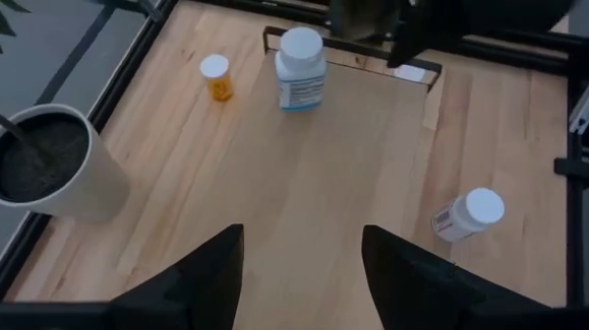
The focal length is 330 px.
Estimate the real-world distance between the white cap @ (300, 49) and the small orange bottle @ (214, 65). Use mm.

Best guess: 244mm.

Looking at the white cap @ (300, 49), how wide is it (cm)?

My estimate is 4cm.

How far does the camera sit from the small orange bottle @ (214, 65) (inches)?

Its depth is about 20in.

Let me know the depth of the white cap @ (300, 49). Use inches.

Approximately 12in.

